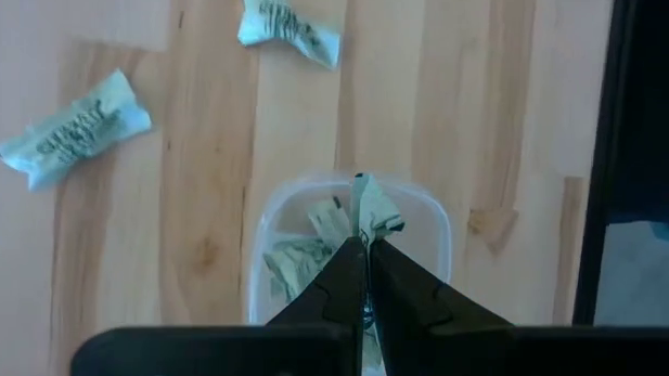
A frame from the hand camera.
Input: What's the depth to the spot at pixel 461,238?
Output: It's roughly 21.9 centimetres from the lens.
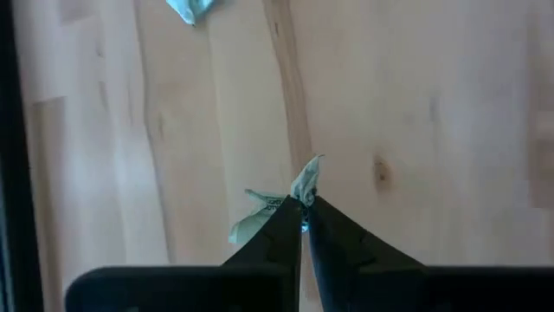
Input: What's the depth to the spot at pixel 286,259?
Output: It's roughly 6.1 centimetres from the lens.
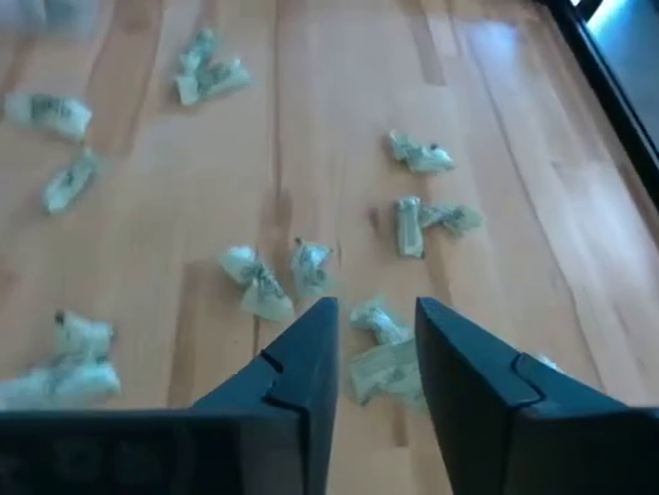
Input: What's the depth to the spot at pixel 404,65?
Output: It's roughly 43.4 centimetres from the lens.
